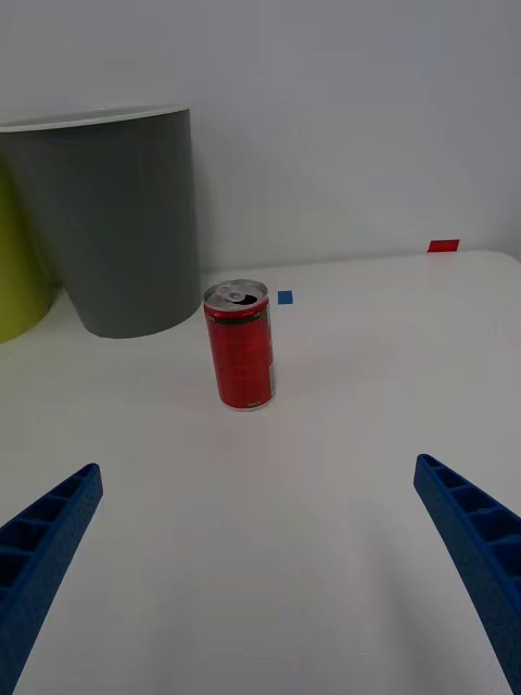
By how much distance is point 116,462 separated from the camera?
33.3cm

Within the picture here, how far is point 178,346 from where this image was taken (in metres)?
0.471

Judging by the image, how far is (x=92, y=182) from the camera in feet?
1.270

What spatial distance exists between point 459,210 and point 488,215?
4.6cm

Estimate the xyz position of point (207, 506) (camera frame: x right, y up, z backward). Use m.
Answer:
(-0.033, -0.107, -0.291)

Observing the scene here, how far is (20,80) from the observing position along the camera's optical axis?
1.662 feet

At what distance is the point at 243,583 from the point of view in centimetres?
24.5

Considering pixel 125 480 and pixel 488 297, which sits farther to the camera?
pixel 488 297

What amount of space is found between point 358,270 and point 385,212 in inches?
3.67

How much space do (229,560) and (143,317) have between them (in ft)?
0.995

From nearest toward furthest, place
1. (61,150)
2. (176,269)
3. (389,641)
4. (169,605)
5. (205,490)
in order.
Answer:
(389,641) < (169,605) < (205,490) < (61,150) < (176,269)

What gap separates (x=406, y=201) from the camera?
0.596m

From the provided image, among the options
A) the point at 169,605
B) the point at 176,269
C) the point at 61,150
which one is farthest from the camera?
the point at 176,269

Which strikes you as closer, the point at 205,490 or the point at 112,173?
the point at 205,490

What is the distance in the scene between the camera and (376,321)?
0.481 metres

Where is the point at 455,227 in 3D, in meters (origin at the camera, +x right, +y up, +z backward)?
(0.290, 0.180, -0.618)

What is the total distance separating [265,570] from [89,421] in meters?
0.209

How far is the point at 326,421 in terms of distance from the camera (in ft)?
1.154

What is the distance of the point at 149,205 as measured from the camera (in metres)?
0.423

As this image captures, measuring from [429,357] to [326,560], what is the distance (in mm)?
238

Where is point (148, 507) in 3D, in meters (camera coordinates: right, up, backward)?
(-0.075, -0.109, -0.295)

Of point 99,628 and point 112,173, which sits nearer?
point 99,628

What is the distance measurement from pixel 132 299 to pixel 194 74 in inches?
11.20
